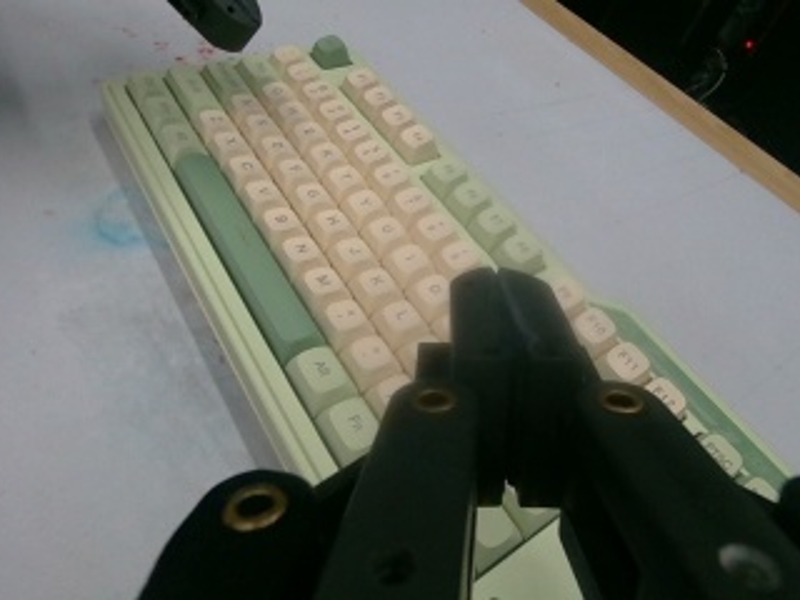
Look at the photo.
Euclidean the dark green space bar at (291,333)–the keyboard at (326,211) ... 7 cm.
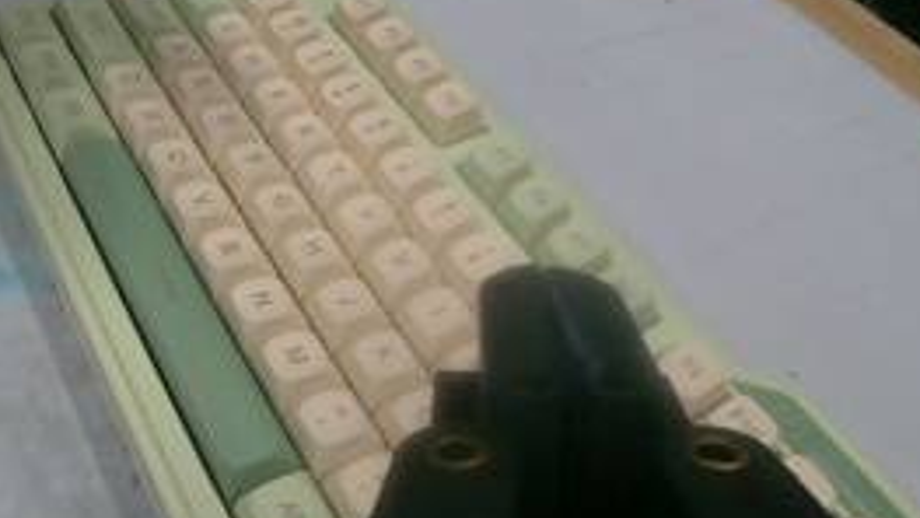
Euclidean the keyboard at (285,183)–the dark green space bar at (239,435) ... 8 cm.
